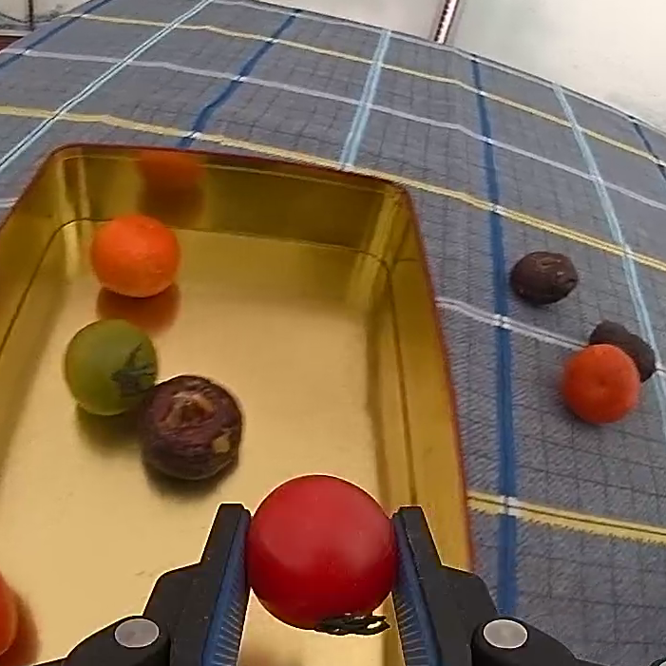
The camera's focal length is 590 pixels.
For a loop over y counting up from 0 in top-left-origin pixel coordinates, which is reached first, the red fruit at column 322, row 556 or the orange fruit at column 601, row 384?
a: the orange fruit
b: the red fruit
a
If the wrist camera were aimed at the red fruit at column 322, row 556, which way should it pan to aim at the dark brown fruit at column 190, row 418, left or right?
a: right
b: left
b
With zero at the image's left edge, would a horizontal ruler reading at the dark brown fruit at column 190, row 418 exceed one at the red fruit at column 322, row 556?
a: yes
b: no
b
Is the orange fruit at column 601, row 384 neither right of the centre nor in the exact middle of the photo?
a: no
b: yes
a
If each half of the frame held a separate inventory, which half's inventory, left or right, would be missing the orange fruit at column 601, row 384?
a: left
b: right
a
